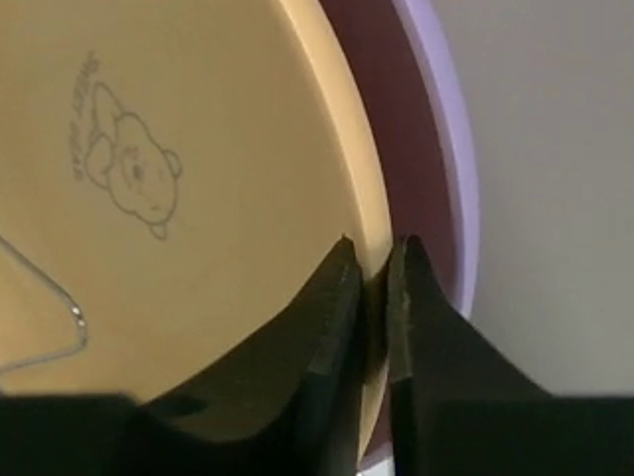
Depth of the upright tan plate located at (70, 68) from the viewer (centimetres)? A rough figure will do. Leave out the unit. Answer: 20
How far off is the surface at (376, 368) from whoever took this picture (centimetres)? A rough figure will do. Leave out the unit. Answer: 12
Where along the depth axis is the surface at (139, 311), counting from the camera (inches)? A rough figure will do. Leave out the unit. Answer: 8
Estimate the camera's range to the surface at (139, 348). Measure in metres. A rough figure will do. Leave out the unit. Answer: 0.21
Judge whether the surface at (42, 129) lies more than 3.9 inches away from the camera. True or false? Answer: True
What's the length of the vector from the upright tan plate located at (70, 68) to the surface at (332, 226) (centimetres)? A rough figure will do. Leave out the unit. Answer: 9
